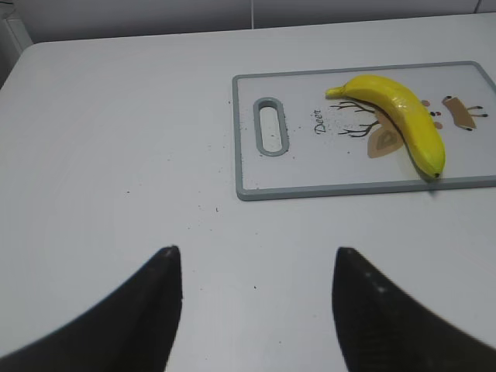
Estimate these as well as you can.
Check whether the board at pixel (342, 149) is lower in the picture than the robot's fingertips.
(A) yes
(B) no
(B)
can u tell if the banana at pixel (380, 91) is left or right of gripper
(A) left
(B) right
(B)
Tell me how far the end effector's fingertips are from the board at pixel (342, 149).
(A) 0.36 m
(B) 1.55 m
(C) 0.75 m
(A)
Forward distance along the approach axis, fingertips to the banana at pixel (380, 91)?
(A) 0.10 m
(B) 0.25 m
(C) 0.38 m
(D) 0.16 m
(C)
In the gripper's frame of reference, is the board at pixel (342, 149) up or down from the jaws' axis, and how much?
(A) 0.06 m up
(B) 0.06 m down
(B)
